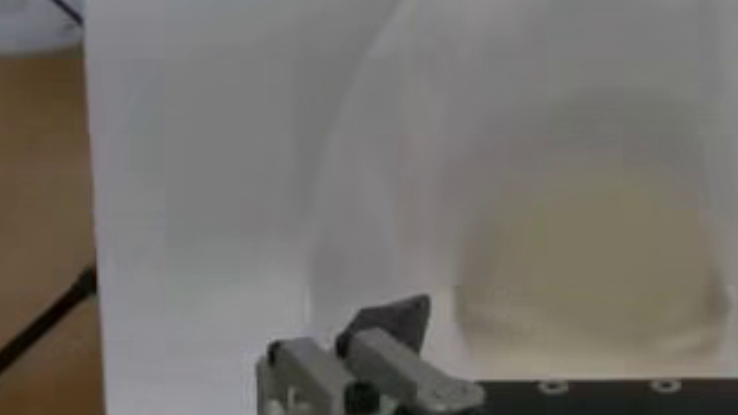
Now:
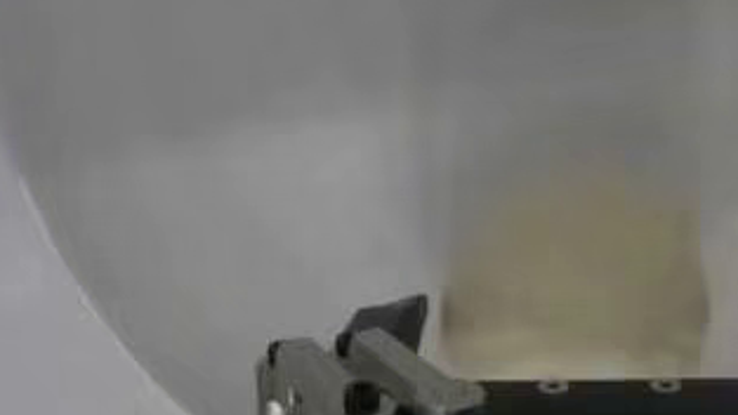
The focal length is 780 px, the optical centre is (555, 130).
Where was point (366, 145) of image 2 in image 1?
hidden
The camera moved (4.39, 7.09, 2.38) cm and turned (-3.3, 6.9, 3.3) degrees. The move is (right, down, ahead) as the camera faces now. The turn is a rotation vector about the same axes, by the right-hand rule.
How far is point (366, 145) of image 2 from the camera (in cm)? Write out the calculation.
Same point in image 1: hidden, so can't triangulate
Estimated depth ~ 23.0 cm
